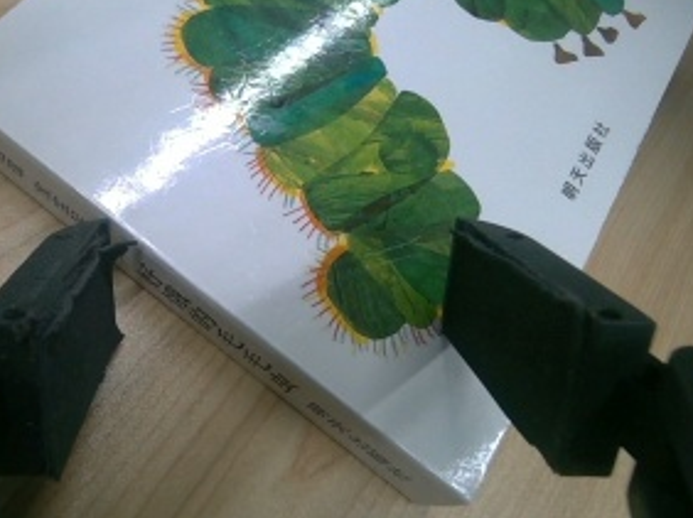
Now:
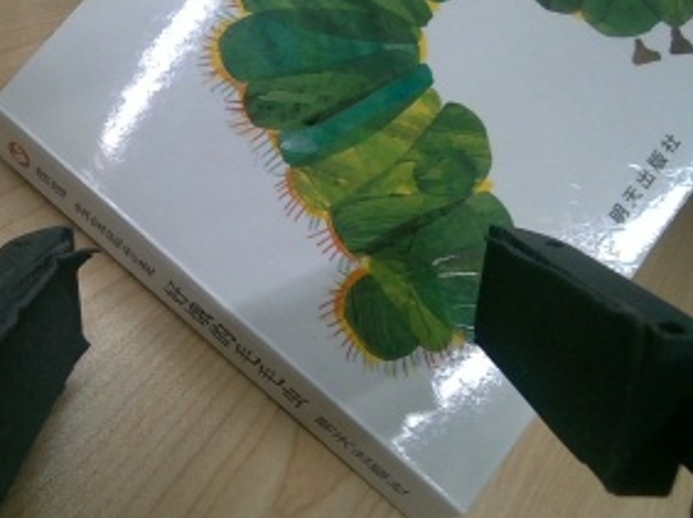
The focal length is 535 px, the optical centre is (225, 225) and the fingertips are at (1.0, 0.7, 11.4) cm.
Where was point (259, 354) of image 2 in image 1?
[241, 339]
